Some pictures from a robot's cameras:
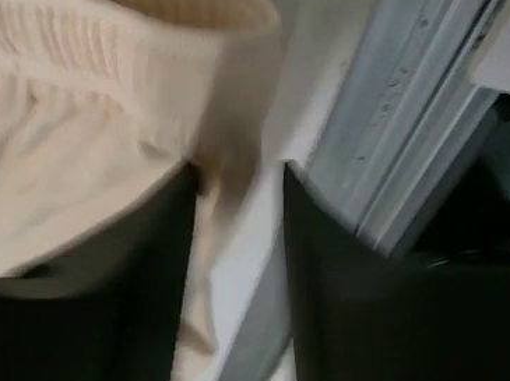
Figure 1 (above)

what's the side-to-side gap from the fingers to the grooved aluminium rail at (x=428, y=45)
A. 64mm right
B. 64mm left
A
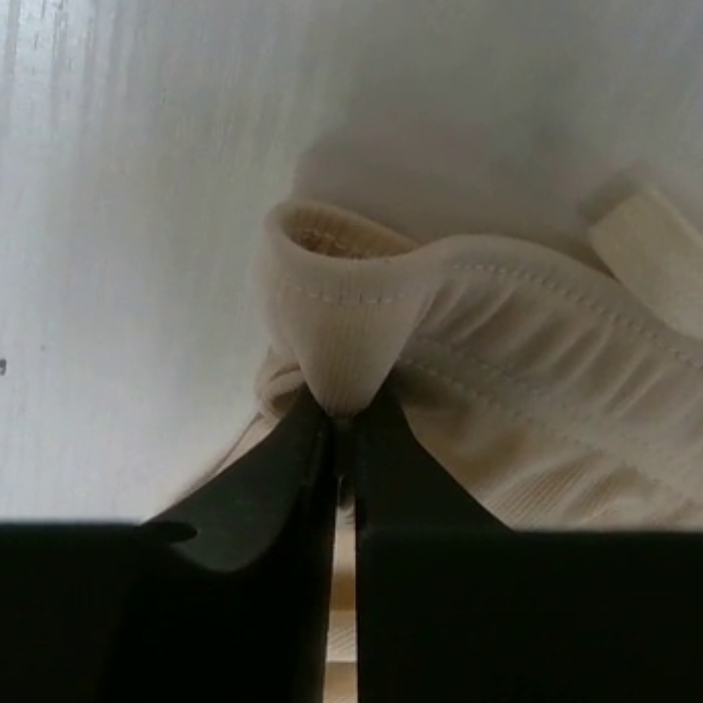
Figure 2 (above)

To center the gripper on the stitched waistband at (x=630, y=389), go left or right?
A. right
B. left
A
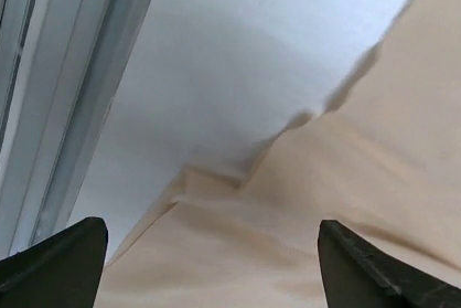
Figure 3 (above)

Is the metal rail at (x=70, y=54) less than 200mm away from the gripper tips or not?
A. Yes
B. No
A
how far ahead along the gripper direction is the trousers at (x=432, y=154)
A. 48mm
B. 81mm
A
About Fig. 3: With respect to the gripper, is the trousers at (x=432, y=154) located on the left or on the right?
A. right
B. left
A
